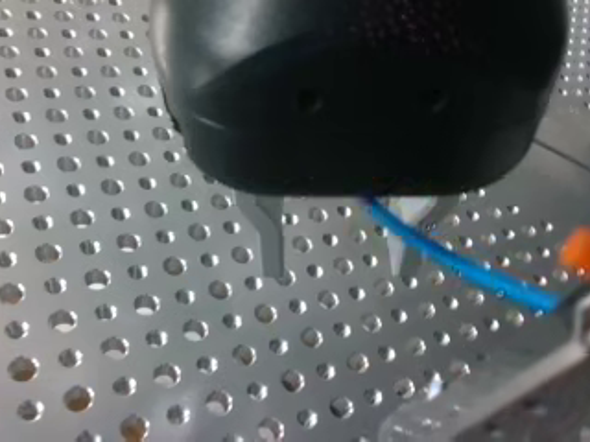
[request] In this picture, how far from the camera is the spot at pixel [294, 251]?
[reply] about 23.8 centimeters
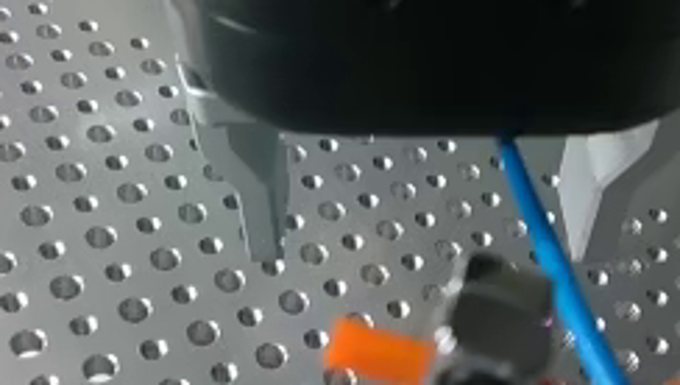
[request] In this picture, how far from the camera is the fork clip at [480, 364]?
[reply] about 4.3 centimeters
